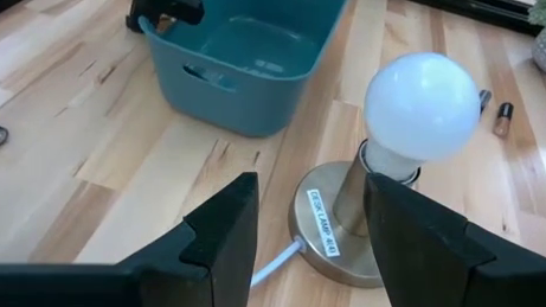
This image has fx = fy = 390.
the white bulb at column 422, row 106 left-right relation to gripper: Right
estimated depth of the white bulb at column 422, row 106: 7.3 inches
